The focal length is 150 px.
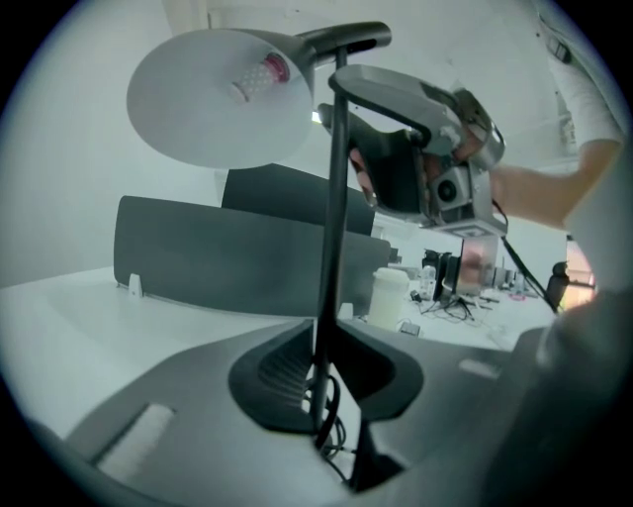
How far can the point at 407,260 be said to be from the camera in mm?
3780

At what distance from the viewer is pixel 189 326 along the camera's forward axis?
0.239m

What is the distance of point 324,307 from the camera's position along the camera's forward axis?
0.099 m

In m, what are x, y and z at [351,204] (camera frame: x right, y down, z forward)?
(0.142, -0.196, 0.596)

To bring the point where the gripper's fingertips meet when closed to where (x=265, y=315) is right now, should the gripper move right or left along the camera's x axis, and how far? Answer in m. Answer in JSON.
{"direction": "left", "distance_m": 0.147}

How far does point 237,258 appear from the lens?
1.075ft

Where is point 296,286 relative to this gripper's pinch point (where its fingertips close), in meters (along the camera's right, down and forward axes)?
(-0.063, 0.037, 0.267)

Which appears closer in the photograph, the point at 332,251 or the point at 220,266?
the point at 332,251

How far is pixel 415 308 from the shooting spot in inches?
22.06

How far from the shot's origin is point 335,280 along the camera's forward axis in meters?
0.099

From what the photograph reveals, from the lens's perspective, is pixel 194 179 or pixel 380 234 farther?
pixel 380 234

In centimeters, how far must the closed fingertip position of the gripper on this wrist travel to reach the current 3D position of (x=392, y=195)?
11.7

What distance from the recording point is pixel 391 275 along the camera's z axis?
0.303 meters

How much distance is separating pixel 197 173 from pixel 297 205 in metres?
2.443

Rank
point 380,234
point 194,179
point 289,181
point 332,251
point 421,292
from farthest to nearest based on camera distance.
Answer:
point 380,234
point 194,179
point 421,292
point 289,181
point 332,251

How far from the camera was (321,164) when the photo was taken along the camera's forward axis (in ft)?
10.589

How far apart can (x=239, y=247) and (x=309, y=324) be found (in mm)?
292

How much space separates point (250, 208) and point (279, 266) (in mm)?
256

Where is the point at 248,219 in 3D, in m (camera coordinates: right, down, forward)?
(-0.158, -0.074, 0.322)

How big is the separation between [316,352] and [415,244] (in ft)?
14.671

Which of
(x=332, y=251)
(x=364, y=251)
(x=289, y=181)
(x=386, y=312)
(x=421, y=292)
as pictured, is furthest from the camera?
(x=421, y=292)

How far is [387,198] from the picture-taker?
0.391ft

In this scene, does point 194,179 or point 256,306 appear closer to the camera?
point 256,306

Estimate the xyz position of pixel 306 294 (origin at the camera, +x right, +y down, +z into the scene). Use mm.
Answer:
(-30, 115, 387)

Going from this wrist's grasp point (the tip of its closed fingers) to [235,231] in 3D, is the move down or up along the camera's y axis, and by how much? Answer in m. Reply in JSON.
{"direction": "up", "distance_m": 0.100}

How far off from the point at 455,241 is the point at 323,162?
3.565 m

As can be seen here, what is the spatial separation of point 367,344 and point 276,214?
0.501 m
